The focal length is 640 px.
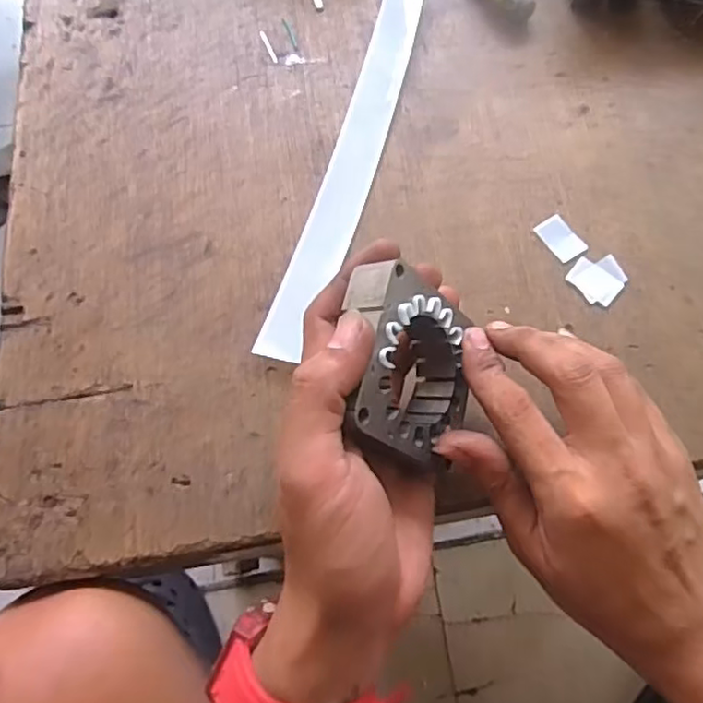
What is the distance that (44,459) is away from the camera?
359 mm

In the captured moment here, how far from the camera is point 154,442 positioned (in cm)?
35.7

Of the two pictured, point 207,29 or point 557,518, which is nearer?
point 557,518

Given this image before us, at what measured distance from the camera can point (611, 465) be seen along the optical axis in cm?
25.4

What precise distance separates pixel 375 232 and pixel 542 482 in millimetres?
186

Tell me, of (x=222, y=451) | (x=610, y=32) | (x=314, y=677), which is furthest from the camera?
(x=610, y=32)

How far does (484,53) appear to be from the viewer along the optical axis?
418 millimetres

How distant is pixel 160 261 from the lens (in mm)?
387

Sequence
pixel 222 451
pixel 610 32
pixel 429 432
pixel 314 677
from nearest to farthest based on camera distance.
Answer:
1. pixel 314 677
2. pixel 429 432
3. pixel 222 451
4. pixel 610 32

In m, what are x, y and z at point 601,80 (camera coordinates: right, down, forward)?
(0.169, -0.184, 0.403)

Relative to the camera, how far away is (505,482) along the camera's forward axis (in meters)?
0.274

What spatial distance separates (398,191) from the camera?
0.389 meters

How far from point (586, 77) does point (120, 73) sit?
31.5 cm

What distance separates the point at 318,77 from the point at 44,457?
11.15 inches

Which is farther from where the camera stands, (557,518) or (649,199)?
(649,199)

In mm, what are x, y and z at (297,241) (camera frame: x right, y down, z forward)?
(-31, -68, 384)

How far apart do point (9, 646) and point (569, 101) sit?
434 millimetres

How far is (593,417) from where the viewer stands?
0.256 meters

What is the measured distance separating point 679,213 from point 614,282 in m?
0.066

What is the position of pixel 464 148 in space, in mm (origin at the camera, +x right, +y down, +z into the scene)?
(73, -132, 394)

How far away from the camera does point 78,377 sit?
37.0cm

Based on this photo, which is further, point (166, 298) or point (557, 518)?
point (166, 298)

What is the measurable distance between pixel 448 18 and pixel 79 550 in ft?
1.312
